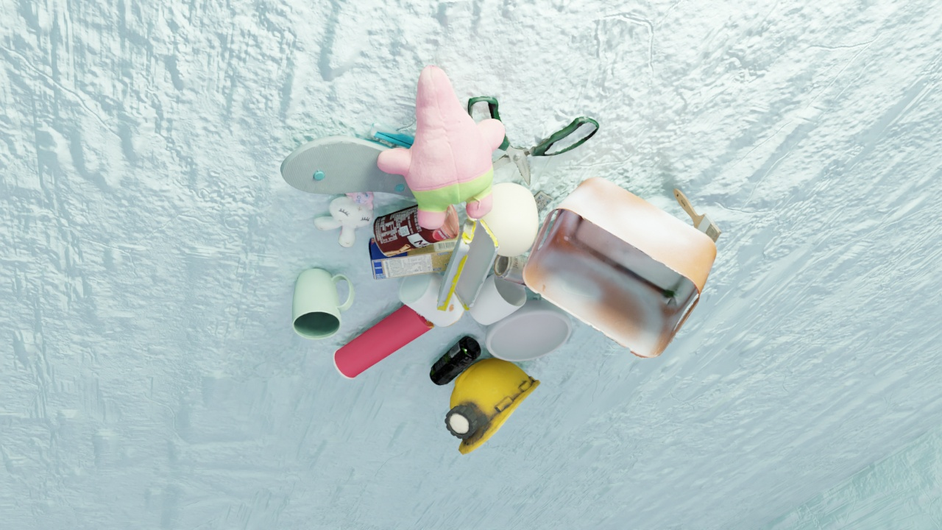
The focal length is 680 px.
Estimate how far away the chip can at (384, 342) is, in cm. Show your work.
Opposite edges: (337, 369), (421, 316)
Physical size across the view ≈ 19.5 cm
Size in pixels = √((421 − 337)² + (369 − 316)²) = 99 px
Distance from the camera = focal length × physical size / size in pixels = 680 × 19.5 / 99 = 133.9 cm
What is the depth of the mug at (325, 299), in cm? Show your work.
Opposite edges: (318, 268), (318, 339)
Physical size across the view ≈ 12.3 cm
Size in pixels = 339 − 268 = 71 px
Distance from the camera = focal length × physical size / size in pixels = 680 × 12.3 / 71 = 117.8 cm
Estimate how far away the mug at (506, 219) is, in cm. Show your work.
Opposite edges: (510, 182), (510, 256)
Physical size across the view ≈ 12.0 cm
Size in pixels = 256 − 182 = 74 px
Distance from the camera = focal length × physical size / size in pixels = 680 × 12.0 / 74 = 110.3 cm
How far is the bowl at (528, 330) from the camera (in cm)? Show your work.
Opposite edges: (493, 356), (561, 310)
Physical size across the view ≈ 16.9 cm
Size in pixels = √((561 − 493)² + (356 − 310)²) = 82 px
Distance from the camera = focal length × physical size / size in pixels = 680 × 16.9 / 82 = 140.1 cm
